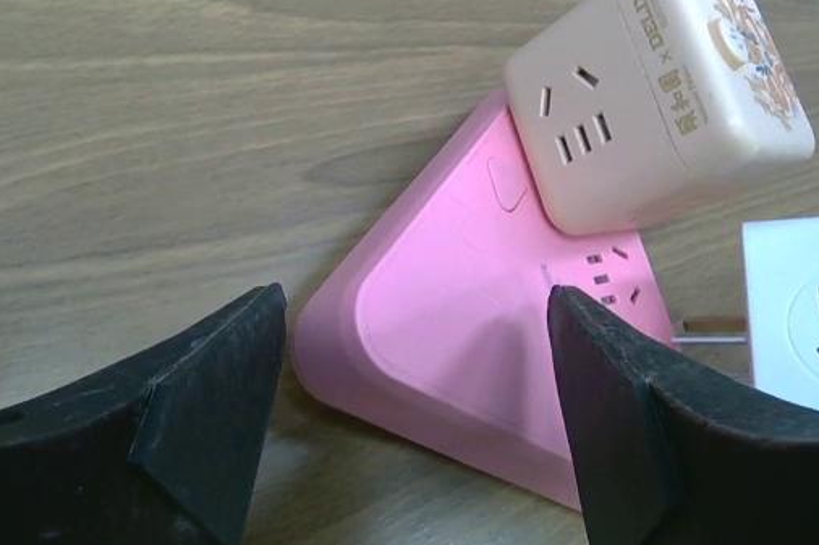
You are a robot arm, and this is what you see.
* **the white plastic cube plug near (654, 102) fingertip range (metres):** 0.072
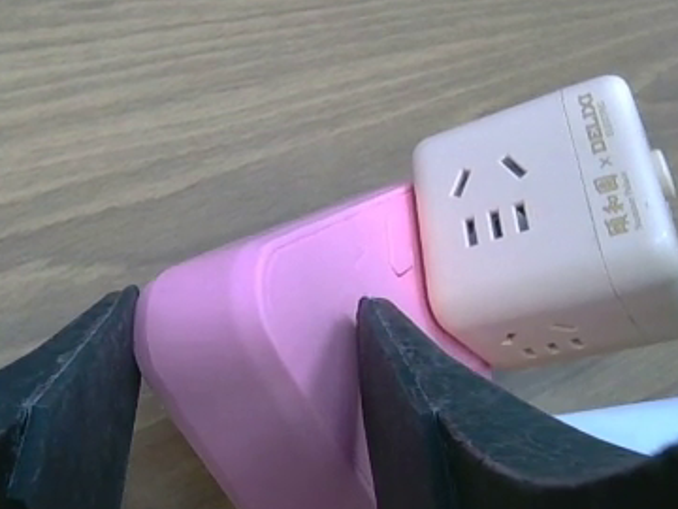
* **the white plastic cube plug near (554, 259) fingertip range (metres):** 0.070
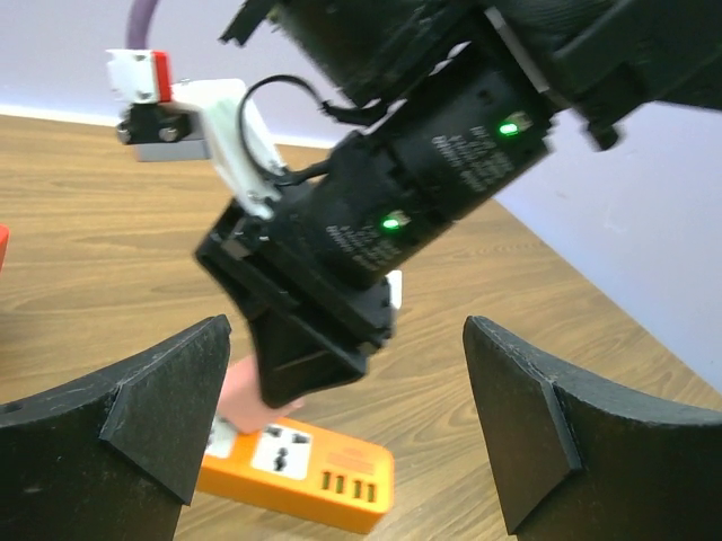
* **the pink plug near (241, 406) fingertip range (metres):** 0.146
